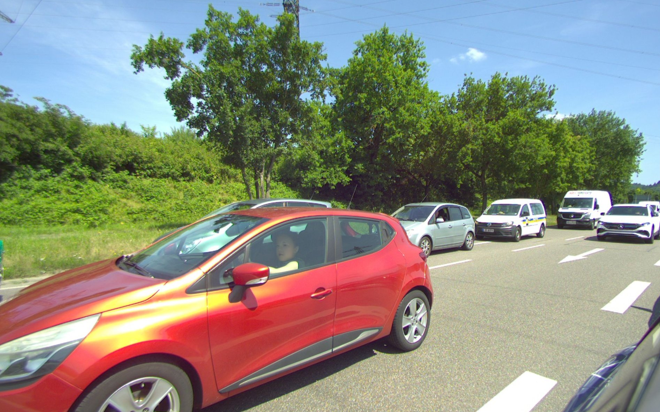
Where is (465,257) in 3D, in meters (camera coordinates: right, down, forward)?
(3.84, 1.40, 9.93)

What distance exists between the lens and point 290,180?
2746cm

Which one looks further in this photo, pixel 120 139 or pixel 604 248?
pixel 120 139

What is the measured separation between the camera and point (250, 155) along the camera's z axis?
11.9 meters

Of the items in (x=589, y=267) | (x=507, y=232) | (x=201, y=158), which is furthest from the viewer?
(x=201, y=158)

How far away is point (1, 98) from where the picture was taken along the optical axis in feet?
51.7

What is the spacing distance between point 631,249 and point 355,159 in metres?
18.4

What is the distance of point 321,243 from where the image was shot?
14.4 ft

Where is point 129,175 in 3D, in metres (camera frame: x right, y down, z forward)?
(-11.71, -1.74, 19.99)

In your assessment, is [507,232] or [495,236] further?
[495,236]

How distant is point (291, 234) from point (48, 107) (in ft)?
60.3

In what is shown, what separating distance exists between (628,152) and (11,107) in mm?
57884

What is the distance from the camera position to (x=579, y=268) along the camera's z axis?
8.28m

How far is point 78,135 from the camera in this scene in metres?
16.8

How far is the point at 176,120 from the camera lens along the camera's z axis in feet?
36.9

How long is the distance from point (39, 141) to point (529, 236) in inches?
926

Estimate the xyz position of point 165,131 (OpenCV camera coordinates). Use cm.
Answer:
(-1195, -518, 2476)

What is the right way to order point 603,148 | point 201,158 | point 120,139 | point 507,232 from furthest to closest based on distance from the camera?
point 603,148, point 201,158, point 120,139, point 507,232

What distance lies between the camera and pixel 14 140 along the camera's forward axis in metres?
15.1

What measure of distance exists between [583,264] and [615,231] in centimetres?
856

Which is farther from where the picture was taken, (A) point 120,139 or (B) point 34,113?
(A) point 120,139

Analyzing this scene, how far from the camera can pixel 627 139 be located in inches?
1678

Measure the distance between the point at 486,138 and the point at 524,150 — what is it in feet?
10.3
